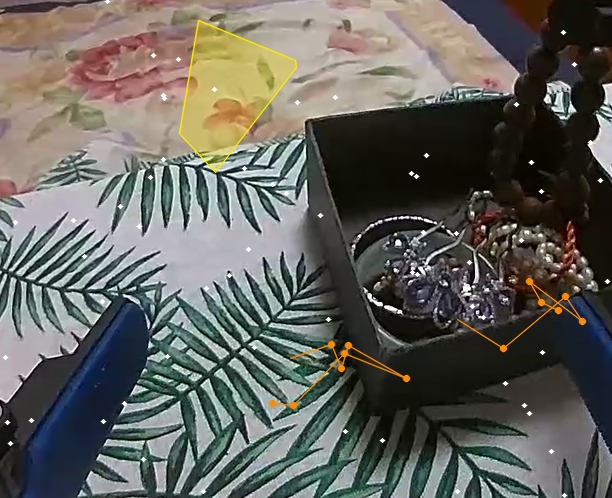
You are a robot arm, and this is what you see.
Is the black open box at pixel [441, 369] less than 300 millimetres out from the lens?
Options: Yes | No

Yes

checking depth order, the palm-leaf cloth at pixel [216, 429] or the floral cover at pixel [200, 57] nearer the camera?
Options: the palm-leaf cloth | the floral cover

the palm-leaf cloth

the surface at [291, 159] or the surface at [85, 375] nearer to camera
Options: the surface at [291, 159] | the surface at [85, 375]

the surface at [85, 375]

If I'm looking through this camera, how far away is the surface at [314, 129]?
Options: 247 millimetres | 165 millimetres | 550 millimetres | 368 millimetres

247 millimetres

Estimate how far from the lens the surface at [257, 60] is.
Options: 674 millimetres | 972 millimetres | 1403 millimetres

972 millimetres

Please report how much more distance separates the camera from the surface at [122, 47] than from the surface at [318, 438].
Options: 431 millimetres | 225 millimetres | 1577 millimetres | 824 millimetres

824 millimetres

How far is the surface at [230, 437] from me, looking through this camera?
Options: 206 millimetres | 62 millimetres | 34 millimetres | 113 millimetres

206 millimetres

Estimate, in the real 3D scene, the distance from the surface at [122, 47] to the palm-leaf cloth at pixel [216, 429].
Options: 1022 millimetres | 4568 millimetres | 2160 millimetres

1022 millimetres

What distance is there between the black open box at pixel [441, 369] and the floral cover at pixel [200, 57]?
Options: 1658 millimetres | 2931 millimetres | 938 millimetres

938 millimetres

